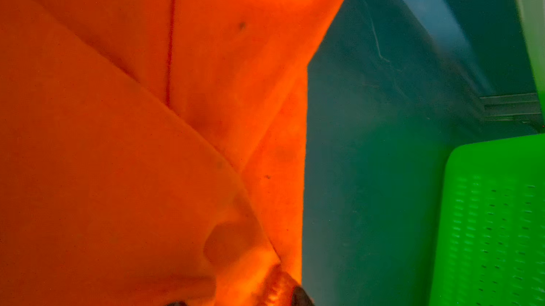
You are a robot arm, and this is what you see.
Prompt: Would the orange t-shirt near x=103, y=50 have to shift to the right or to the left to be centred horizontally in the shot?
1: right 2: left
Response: 1

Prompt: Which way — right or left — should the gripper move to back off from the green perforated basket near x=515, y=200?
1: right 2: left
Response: 2

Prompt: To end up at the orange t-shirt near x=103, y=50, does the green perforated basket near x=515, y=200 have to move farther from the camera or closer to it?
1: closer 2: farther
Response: 1

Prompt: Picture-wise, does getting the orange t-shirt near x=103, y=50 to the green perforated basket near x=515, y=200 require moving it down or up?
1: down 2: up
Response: 1

